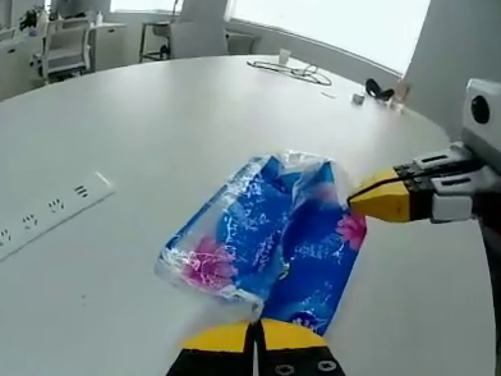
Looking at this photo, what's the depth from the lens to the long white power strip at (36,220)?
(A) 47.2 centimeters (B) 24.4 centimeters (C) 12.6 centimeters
(B) 24.4 centimeters
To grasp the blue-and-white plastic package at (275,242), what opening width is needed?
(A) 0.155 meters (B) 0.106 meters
(B) 0.106 meters
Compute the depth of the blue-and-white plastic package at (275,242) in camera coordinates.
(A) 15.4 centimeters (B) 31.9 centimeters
(A) 15.4 centimeters
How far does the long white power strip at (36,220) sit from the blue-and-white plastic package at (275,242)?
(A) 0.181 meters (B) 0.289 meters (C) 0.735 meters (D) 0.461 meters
(B) 0.289 meters
